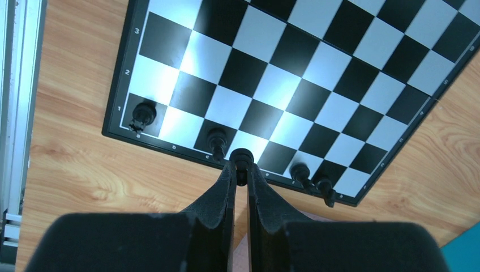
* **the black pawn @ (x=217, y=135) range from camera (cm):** 21.4
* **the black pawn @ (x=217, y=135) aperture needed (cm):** 1.6
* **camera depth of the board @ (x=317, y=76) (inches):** 8.1
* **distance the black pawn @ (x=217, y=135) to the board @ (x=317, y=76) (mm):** 99
